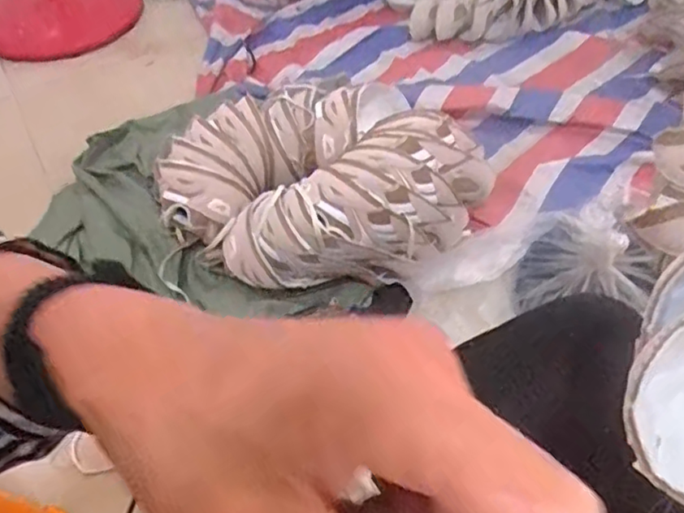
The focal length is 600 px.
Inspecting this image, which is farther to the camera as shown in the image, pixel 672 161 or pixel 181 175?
pixel 181 175

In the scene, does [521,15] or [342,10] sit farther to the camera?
[342,10]

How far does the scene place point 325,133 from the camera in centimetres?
101.3

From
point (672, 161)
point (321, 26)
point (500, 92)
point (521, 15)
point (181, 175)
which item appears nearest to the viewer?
point (672, 161)

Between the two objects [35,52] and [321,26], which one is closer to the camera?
[321,26]

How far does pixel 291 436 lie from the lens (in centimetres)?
11.4

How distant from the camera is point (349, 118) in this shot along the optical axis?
100.2 centimetres

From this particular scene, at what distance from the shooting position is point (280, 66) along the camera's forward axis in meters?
1.47

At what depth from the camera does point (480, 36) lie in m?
1.39

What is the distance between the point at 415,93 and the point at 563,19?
0.47 meters

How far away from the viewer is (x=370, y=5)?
1594 mm

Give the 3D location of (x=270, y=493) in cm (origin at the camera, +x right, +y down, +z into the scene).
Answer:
(-1.4, 4.5, 11.4)

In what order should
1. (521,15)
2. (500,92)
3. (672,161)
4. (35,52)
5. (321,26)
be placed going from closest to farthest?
(672,161)
(500,92)
(521,15)
(321,26)
(35,52)

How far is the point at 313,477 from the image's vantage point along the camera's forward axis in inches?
4.44

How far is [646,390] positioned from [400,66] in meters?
1.20

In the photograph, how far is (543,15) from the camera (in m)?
1.39

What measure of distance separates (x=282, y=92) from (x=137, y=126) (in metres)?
0.43

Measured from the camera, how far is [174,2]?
70.57 inches

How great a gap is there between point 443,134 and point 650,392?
0.75 meters

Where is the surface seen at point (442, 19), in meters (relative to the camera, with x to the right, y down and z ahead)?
(0.231, -0.548, 1.386)

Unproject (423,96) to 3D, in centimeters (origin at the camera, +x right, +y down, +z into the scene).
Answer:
(16.8, -32.9, 123.8)

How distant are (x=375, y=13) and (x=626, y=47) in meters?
0.63

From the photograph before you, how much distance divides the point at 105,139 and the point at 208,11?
61.1 centimetres
